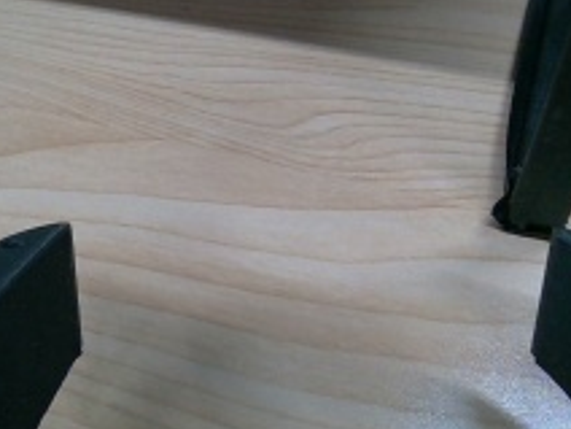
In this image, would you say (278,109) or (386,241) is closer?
(386,241)

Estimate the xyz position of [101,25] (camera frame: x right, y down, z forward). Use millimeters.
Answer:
(-53, -54, 164)

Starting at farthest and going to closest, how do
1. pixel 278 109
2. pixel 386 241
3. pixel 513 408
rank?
pixel 278 109, pixel 386 241, pixel 513 408

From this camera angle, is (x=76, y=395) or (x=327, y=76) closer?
(x=76, y=395)

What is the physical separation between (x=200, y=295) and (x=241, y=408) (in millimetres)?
22

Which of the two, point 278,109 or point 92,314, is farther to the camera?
point 278,109

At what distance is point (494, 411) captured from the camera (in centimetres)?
8.8

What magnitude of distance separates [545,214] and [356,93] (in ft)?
0.17

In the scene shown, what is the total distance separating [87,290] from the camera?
10.3 cm

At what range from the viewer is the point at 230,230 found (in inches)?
4.40

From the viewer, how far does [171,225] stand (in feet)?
0.37

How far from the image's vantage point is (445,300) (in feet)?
0.33

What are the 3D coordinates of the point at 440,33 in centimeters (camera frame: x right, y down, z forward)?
(4.1, -4.8, 15.9)

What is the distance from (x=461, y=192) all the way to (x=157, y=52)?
87 millimetres

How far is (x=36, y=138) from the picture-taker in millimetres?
130

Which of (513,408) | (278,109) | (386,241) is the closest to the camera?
(513,408)

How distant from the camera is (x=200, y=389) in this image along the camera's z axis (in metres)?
0.09

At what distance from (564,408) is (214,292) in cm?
5.7

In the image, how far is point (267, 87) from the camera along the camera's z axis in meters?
0.14

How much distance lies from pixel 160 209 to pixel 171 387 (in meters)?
0.04

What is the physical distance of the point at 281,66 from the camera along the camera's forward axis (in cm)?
14.9

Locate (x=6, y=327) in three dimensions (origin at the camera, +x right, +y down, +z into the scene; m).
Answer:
(-0.030, 0.012, 0.062)
